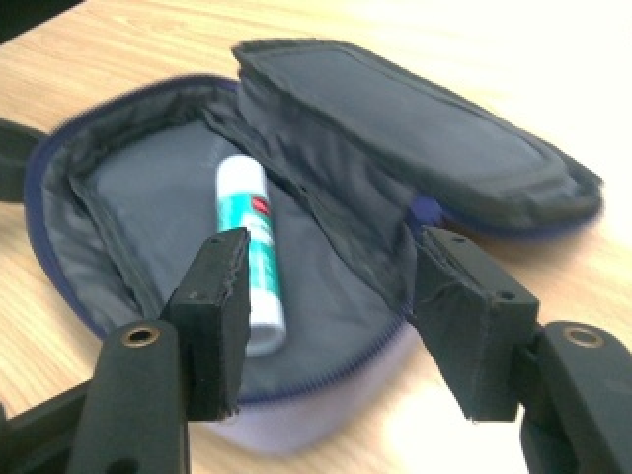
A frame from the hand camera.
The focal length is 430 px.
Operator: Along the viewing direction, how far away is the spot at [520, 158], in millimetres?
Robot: 197 millimetres.
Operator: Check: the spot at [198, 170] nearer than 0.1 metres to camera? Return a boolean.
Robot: False
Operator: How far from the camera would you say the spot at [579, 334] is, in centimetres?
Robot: 6.9 centimetres.
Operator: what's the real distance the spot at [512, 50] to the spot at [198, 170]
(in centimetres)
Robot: 23.7 centimetres.
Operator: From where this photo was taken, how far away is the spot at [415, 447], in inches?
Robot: 6.1 inches.
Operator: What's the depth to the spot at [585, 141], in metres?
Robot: 0.243 metres.
